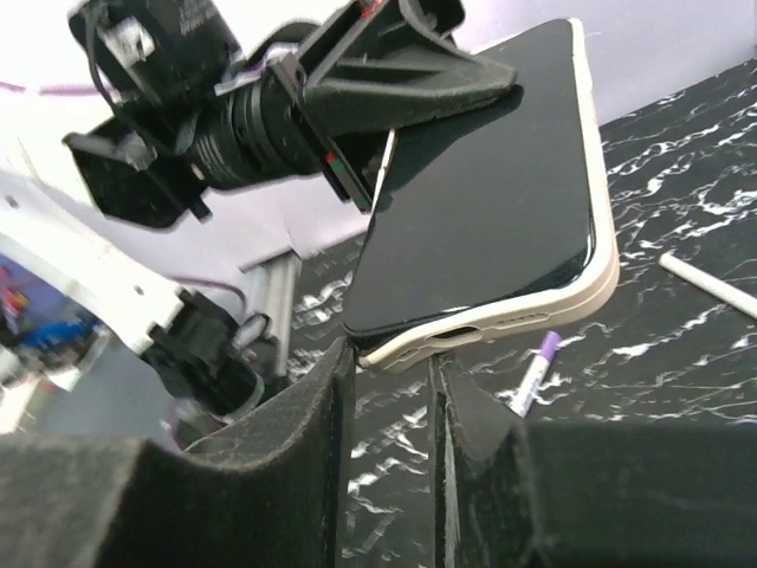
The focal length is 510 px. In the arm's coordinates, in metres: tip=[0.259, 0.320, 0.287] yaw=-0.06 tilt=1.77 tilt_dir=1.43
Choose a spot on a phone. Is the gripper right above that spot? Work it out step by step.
Phone: at (485, 201)
Where the gripper would land: (392, 349)
Error right in the image ≈ 0.039 m
Error up in the image ≈ 0.018 m
Image right, in the arm's axes = (cos(yaw), sin(yaw)) = (cos(-0.06), sin(-0.06)) = (0.998, -0.060)
Image up, in the arm's axes = (-sin(yaw), cos(yaw)) = (0.060, 0.998)
Move = error right × image right + error up × image up = 0.039 × (0.998, -0.060) + 0.018 × (0.060, 0.998) = (0.040, 0.016) m
Goal = tip + move = (0.259, 0.320) + (0.040, 0.016) = (0.299, 0.336) m
Length of the move = √(0.040² + 0.016²) = 0.043 m
Lined up (within 0.02 m)? 0.043 ≥ 0.02, so no
